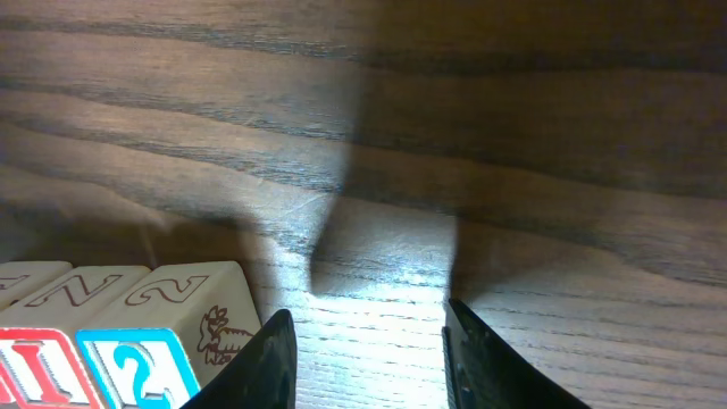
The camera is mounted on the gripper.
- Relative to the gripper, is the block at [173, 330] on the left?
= yes
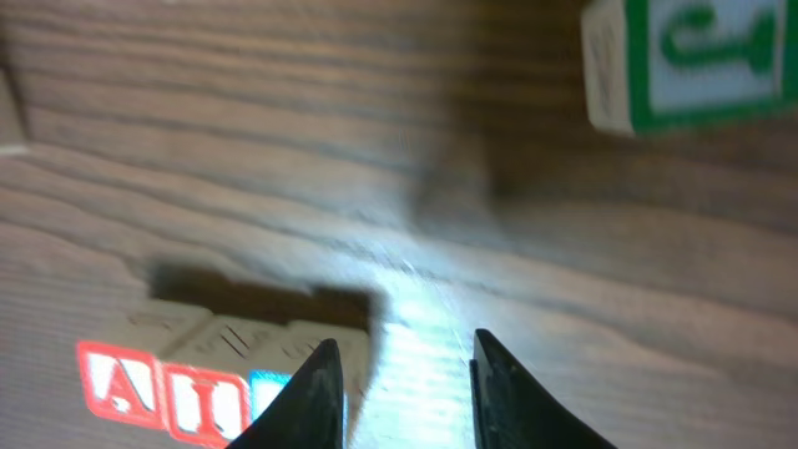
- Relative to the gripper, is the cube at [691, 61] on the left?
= no
